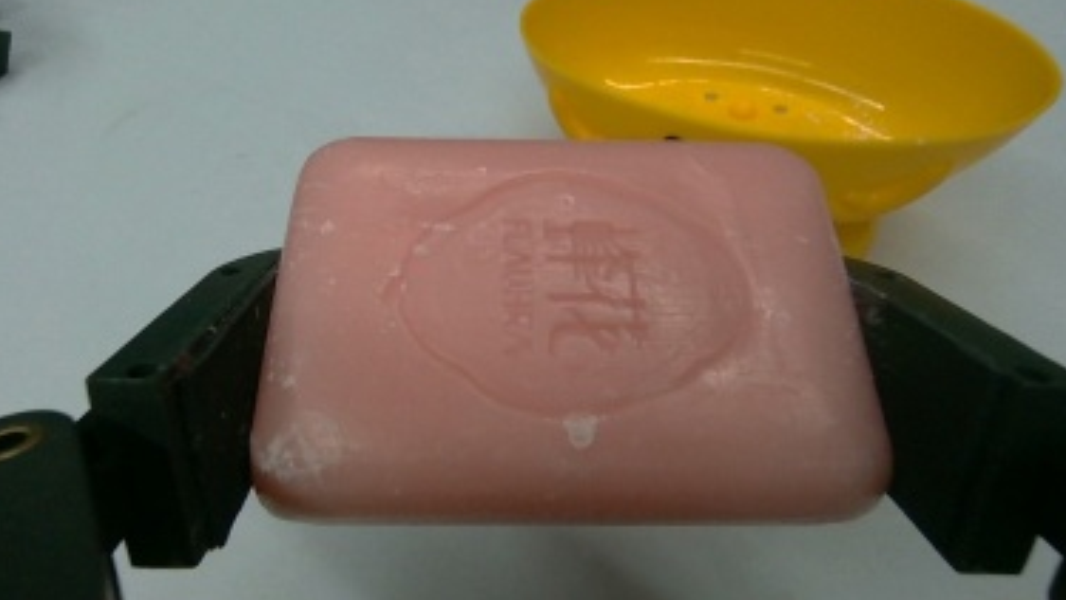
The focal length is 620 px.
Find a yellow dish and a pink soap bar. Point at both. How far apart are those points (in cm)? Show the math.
Yellow dish: at (831, 61), depth: about 17.9 cm
Pink soap bar: at (567, 351), depth: about 7.2 cm
Difference across the image: about 11.2 cm
Depth difference = 17.9 - 7.2 = 10.7 cm
Straight-line distance = sqrt(difference across the image^2 + depth difference^2) = sqrt(11.2^2 + 10.7^2) = 15.5 cm
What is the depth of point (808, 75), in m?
0.182
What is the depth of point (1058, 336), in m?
0.158
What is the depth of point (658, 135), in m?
0.147
